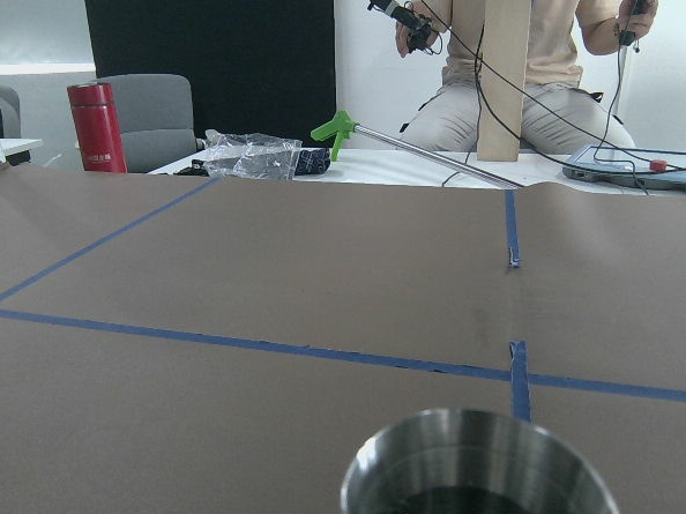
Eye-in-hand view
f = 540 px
| the spot at (79,293) camera range | 44.2 cm |
| the spot at (289,343) range from camera | 36.2 cm |
| distance from camera to the spot at (277,168) | 103.8 cm |
| the spot at (485,499) observed depth | 14.3 cm |
